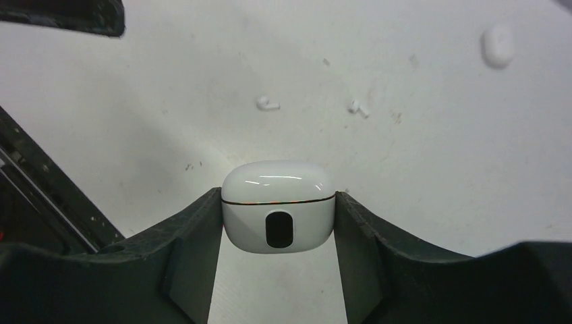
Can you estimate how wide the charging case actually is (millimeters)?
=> roughly 51 mm
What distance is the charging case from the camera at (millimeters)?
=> roughly 127 mm
